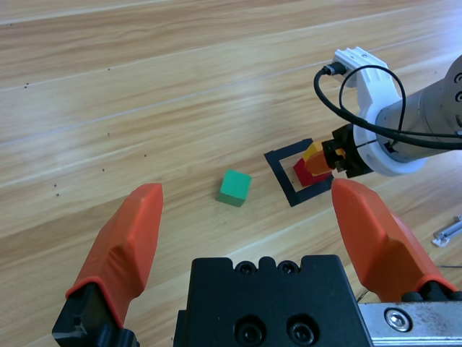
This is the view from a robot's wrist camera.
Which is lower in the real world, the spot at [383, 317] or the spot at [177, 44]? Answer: The spot at [177, 44].
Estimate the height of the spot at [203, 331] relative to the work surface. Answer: About 35.8 centimetres.
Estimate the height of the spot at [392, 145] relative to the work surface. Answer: About 20.0 centimetres.
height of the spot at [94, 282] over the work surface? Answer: About 34.1 centimetres.
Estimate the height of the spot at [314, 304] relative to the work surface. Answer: About 35.9 centimetres.
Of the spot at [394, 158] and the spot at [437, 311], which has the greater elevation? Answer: The spot at [437, 311].
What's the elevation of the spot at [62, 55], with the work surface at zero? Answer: About 0.0 centimetres.
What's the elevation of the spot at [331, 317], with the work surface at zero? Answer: About 36.2 centimetres.
